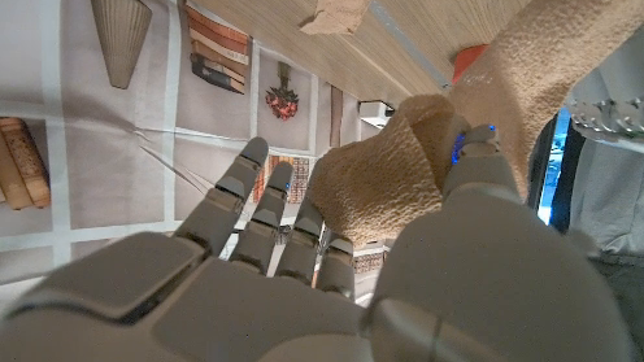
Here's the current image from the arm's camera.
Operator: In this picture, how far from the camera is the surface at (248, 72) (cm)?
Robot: It's about 60.5 cm away.
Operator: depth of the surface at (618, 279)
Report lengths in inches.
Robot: The surface at (618, 279) sits about 38.6 in away.
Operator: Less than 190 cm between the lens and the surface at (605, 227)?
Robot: Yep
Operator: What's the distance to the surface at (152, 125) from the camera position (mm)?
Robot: Roughly 481 mm from the viewpoint.
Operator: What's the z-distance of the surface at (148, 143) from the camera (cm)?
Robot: About 47.8 cm.
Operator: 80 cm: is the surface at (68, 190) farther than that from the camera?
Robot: Nope
